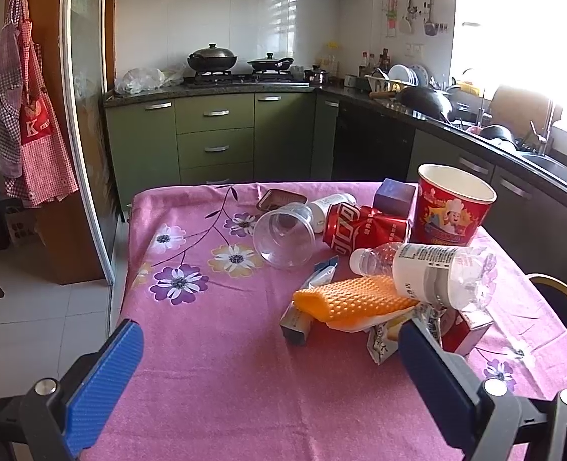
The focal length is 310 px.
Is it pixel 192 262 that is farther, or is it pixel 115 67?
pixel 115 67

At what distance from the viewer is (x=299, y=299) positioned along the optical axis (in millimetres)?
284

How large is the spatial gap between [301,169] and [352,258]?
173.6cm

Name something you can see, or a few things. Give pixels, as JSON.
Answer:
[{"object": "clear plastic bottle", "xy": [430, 275]}, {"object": "tipped clear cup", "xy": [284, 234]}]

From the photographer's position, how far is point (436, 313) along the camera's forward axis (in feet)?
0.87

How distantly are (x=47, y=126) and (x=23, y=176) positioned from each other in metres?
0.22

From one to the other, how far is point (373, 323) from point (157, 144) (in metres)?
1.68

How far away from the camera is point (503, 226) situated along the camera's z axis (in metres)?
0.81

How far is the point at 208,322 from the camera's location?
0.31m

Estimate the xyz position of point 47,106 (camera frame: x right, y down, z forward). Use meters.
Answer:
(-0.866, -0.469, 0.823)

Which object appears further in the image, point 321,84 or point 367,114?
point 321,84

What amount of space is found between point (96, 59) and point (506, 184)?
1947 mm

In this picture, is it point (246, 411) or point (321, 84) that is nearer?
point (246, 411)

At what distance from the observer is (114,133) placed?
147.9 cm

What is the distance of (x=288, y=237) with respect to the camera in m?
0.43

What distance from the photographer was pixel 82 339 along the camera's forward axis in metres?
1.02

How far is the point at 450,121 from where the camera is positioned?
3.824ft

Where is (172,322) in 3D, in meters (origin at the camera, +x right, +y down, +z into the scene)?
(-0.118, 0.097, 0.301)
